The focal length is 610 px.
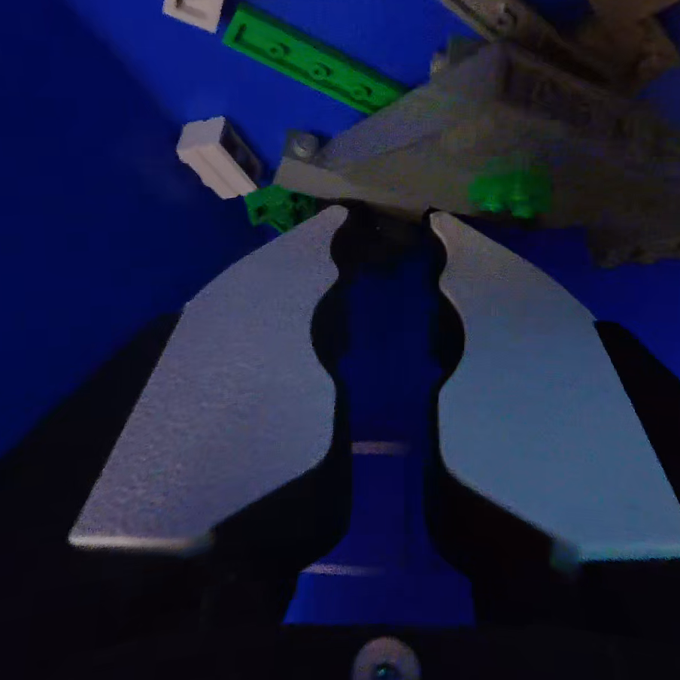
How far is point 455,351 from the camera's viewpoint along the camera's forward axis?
0.10 metres

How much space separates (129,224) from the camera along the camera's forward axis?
111 millimetres

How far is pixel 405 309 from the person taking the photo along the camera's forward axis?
0.499 ft

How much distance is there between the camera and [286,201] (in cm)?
12.9

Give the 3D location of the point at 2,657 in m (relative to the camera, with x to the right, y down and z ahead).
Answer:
(-0.029, 0.027, 0.061)

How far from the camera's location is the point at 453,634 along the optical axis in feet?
0.18

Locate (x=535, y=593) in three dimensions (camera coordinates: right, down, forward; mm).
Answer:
(20, 24, 62)

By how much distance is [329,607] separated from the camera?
13.8 centimetres

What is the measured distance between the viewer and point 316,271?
0.10 metres

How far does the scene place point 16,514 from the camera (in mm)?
72

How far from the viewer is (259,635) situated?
0.185 feet
